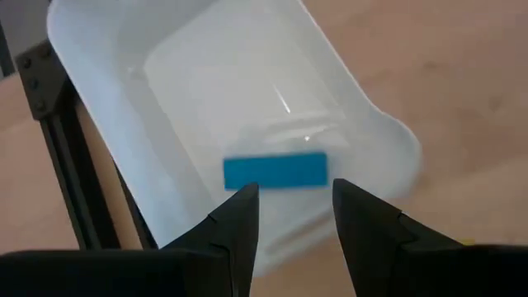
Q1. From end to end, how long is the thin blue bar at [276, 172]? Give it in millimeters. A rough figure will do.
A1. approximately 74 mm

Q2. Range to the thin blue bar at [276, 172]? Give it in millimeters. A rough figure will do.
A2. approximately 192 mm

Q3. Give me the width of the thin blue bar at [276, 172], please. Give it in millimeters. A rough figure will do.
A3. approximately 24 mm

